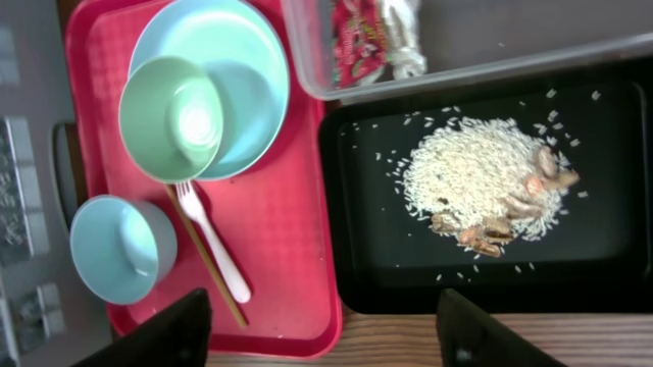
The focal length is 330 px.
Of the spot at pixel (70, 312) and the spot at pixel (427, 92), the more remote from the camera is the spot at pixel (70, 312).
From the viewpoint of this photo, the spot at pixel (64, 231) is 39 centimetres away.
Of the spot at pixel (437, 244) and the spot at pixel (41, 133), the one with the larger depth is the spot at pixel (41, 133).
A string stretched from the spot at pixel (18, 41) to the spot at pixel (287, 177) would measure 33 centimetres.
